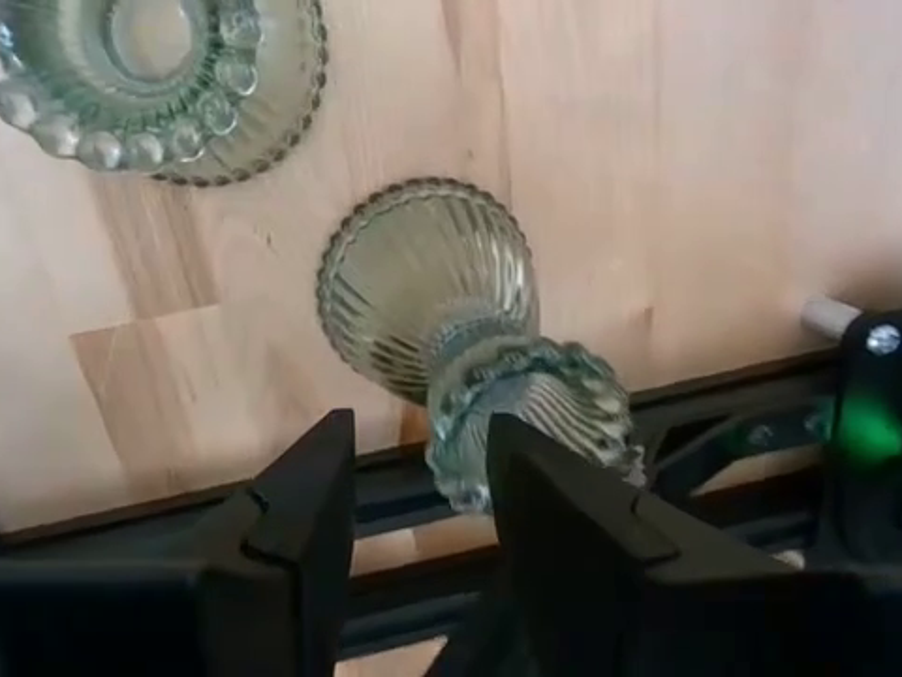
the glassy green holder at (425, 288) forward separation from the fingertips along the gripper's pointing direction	6.4 cm
